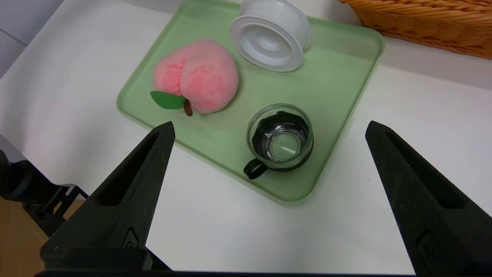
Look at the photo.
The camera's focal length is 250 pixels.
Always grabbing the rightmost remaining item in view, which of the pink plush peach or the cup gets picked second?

the pink plush peach

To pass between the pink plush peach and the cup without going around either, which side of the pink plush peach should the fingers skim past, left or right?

right

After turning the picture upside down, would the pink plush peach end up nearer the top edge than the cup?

no

